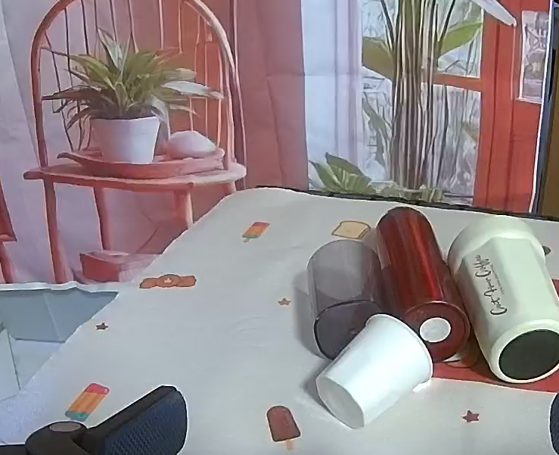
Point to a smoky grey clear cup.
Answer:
(343, 295)

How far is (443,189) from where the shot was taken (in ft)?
2.991

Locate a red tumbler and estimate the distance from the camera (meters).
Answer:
[420,285], 0.460 meters

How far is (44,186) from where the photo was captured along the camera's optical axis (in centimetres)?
107.2

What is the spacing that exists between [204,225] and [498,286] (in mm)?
400

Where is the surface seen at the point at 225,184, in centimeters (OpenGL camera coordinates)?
(-9.6, 7.5, -99.2)

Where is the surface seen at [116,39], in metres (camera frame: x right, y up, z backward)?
(-0.286, 0.320, -0.909)

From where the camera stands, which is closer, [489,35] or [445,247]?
[445,247]

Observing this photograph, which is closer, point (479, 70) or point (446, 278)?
point (446, 278)

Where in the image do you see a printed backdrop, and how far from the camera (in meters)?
[148,10], 0.875 meters

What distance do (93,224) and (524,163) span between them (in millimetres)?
808

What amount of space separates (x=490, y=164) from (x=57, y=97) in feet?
2.547

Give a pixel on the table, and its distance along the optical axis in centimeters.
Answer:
(224, 319), 52.5 centimeters

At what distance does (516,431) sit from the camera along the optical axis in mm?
366

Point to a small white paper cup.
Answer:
[374,371]

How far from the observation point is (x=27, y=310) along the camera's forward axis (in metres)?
1.255

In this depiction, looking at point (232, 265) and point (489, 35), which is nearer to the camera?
point (232, 265)

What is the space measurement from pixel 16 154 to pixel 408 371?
37.16 inches

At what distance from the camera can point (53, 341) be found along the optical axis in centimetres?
128.8

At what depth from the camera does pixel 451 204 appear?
0.918m

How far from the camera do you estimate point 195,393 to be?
439 mm

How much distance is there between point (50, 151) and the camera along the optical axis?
1033 mm
